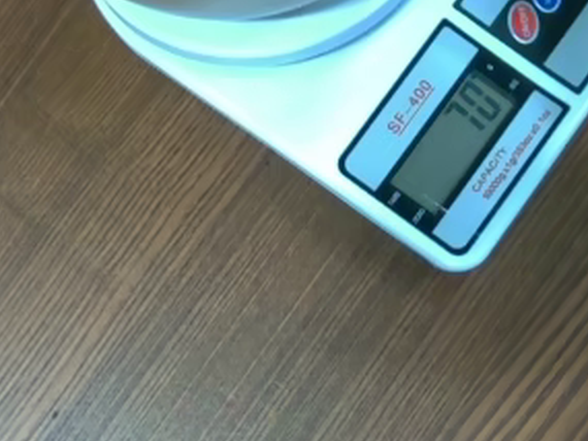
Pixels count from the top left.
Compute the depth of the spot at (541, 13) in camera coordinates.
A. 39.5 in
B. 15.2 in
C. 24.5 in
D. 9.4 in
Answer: D
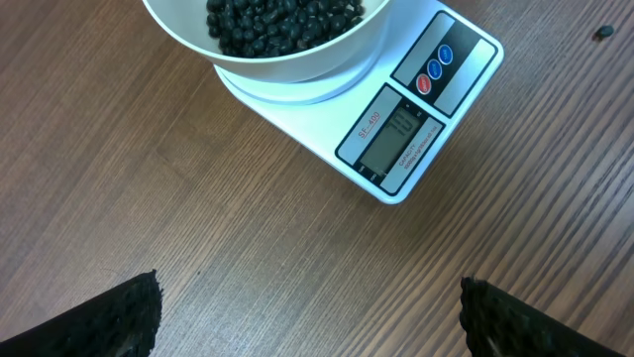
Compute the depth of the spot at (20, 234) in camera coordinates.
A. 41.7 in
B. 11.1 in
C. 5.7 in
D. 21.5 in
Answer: B
